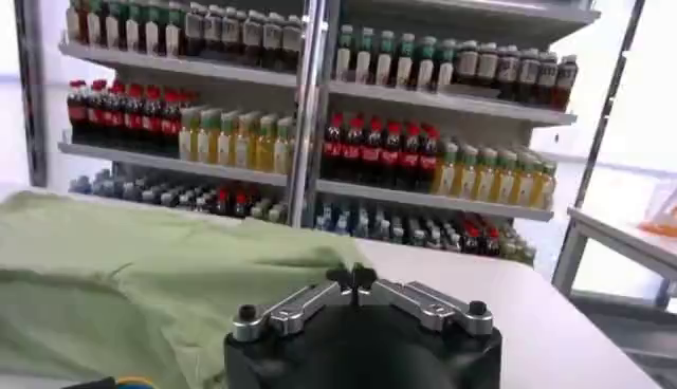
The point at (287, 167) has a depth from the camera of 1.3 m.
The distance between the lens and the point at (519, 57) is 1.2 m.
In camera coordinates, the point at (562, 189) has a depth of 1.8 m.
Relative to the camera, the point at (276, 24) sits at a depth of 1.2 m.
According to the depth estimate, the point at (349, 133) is 1.3 m from the camera.
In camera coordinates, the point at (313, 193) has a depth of 1.3 m.
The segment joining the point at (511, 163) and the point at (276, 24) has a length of 1.0 m.
